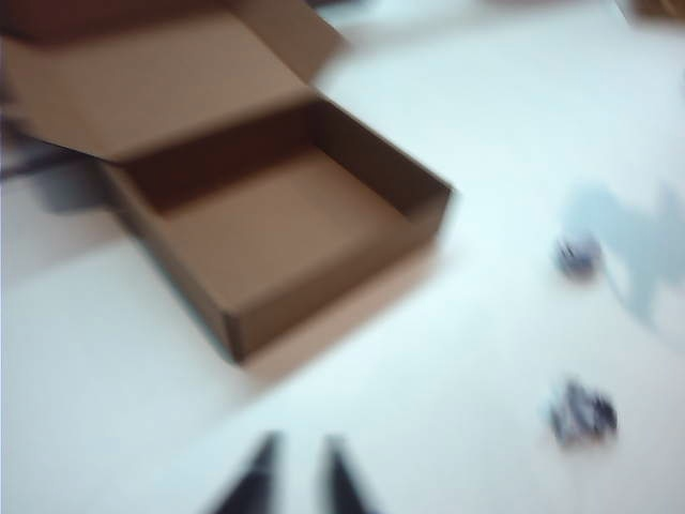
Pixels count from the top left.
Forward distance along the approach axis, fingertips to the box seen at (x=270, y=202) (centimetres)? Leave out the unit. 34.9
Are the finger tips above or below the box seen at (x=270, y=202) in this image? below
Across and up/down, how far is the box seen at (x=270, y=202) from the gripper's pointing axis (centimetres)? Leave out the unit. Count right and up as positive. (-6.9, -9.2)
